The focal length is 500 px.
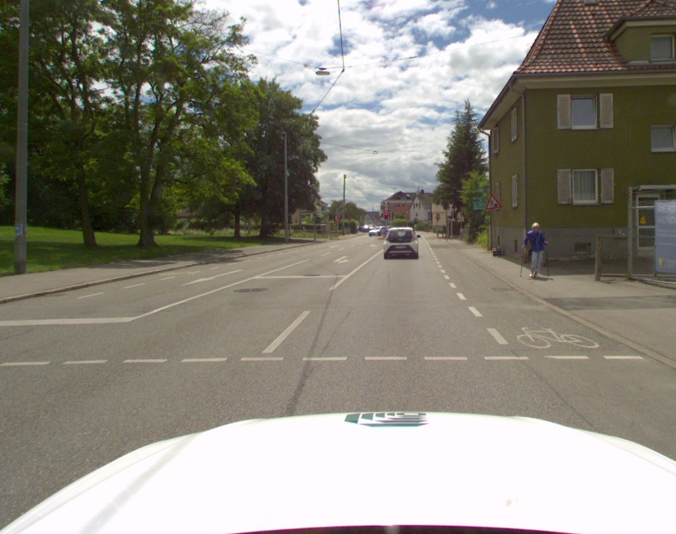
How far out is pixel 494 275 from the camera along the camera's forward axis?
15078mm

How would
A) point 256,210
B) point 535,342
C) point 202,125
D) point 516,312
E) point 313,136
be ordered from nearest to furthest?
point 535,342, point 516,312, point 202,125, point 256,210, point 313,136

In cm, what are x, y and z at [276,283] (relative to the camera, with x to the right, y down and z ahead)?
(-161, 41, 1394)

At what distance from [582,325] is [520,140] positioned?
13238mm

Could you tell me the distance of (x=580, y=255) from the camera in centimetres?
1784

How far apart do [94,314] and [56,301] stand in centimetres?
284

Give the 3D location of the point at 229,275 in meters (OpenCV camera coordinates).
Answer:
(-3.51, 0.24, 16.97)

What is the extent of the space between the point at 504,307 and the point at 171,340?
5.85 metres

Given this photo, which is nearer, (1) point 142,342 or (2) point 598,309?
(1) point 142,342

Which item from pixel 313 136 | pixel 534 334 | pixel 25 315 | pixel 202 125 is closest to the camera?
pixel 534 334

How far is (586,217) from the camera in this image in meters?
17.7

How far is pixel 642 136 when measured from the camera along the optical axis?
17.1 m

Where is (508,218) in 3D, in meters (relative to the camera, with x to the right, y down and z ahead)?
(7.81, -2.18, 22.04)

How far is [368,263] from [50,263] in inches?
486

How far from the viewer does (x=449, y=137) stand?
221 feet

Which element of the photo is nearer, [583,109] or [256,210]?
[583,109]

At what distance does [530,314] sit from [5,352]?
7.66 m

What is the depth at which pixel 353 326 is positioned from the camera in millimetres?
7709

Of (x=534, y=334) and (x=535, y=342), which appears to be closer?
(x=535, y=342)

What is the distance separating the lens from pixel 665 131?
698 inches

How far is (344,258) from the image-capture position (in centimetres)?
2380

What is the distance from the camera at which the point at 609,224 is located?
57.6 feet

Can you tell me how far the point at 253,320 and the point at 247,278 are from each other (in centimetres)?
744
